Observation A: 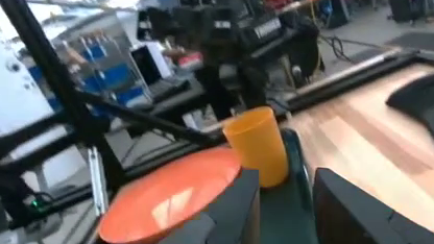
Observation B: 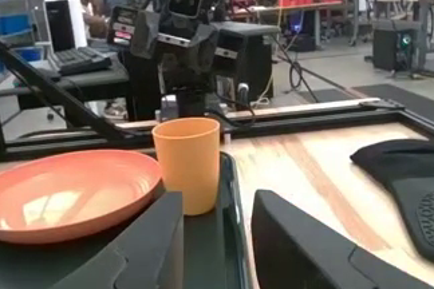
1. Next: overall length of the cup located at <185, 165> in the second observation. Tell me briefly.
Around 11.9 centimetres long.
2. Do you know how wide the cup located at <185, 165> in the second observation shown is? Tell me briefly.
Around 6.7 centimetres, I'd say.
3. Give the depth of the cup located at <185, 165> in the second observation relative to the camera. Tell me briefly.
That's 48.8 centimetres.
